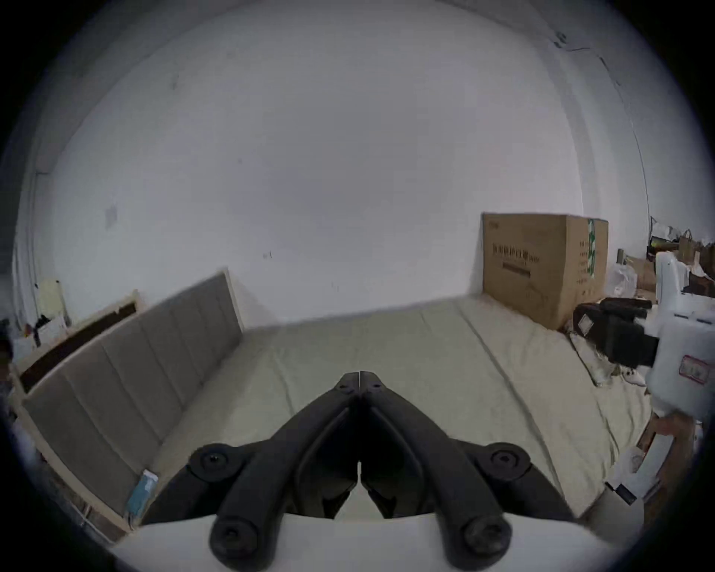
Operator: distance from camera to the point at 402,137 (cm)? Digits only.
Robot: 93.9
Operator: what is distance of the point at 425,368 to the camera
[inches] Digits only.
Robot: 25.2
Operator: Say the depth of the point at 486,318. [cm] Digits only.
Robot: 88.5
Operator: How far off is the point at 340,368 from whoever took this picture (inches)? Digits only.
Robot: 27.7
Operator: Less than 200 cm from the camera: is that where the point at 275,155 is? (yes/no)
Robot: Yes.
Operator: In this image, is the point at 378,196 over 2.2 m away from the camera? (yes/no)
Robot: No.
